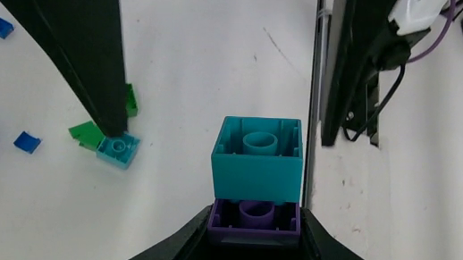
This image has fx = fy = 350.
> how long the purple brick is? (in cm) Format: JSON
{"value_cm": 3.1}
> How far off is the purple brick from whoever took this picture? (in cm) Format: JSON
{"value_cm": 13.0}
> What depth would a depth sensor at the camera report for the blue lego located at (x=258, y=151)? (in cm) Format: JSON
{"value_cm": 12.7}
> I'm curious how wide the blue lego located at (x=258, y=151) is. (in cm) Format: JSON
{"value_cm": 3.1}
